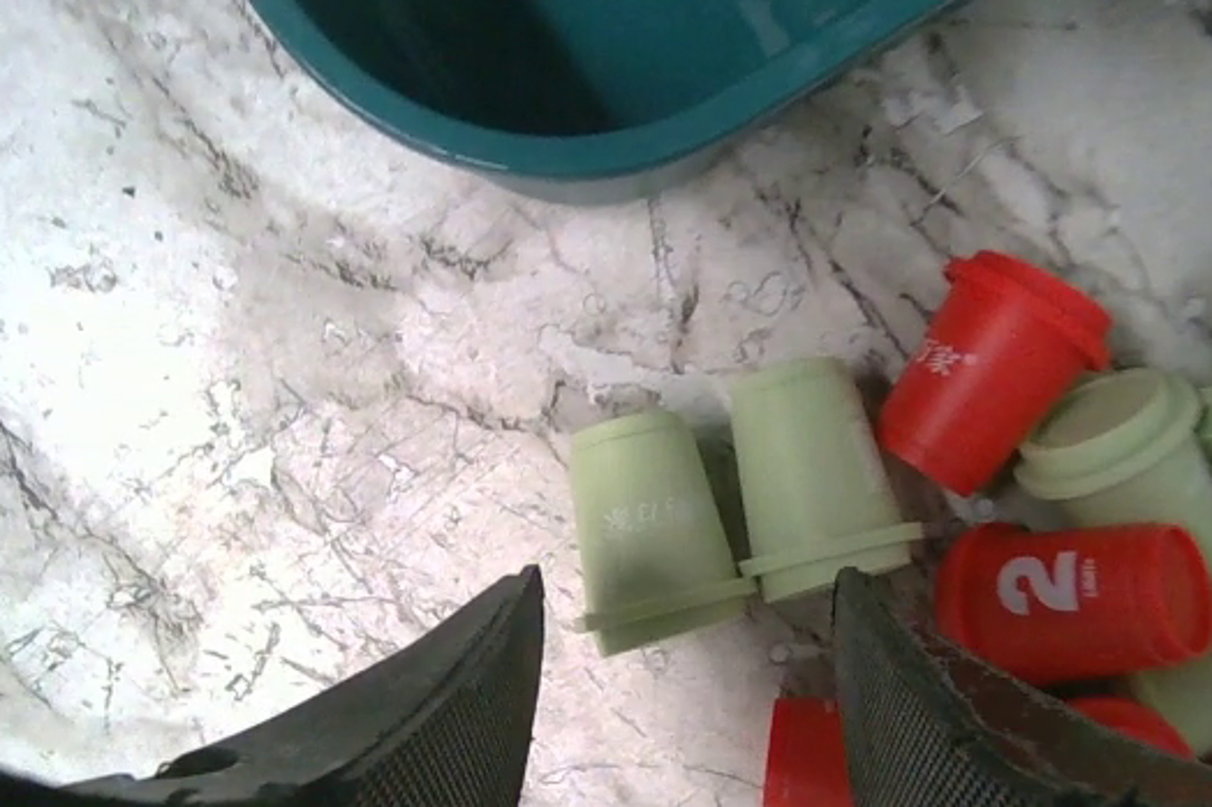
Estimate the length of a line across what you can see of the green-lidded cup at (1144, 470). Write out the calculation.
Actual size ≈ 3.0 cm
Edges: (1123, 524), (1182, 381)
Apparent size = √((1182 - 1123)² + (524 - 381)²) = 155 px
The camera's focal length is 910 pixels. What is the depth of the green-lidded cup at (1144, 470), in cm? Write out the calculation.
Depth = focal length × actual size / apparent size = 910 × 3.0 / 155 = 17.6 cm
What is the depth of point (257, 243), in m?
0.191
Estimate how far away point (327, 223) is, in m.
0.191
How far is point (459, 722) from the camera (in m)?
0.095
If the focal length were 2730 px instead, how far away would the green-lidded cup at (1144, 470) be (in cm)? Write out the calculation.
Depth = focal length × actual size / apparent size = 2730 × 3.0 / 155 = 52.8 cm
